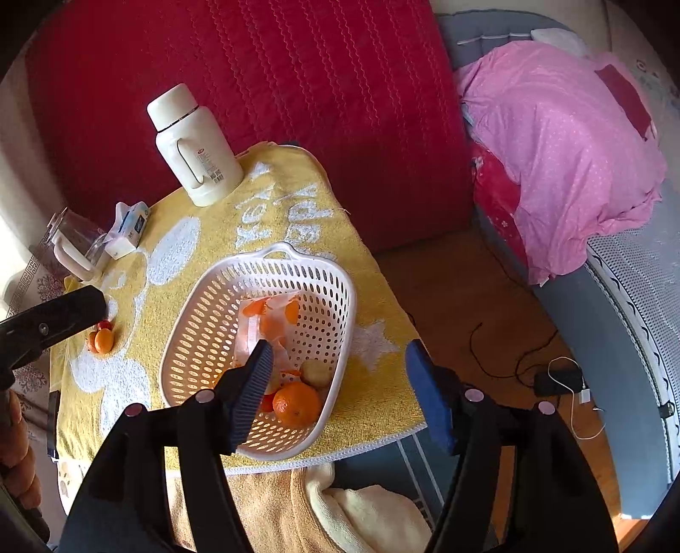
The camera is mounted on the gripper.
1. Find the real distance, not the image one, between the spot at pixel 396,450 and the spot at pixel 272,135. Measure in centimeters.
The distance is about 94.8 centimeters.
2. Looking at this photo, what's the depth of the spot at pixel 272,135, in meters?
0.811 meters or so.
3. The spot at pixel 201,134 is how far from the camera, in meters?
Around 0.365 meters.
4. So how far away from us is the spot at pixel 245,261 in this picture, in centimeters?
Depth: 24.6 centimeters.
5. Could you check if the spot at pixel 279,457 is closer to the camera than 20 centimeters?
Yes
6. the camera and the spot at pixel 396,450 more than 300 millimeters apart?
No
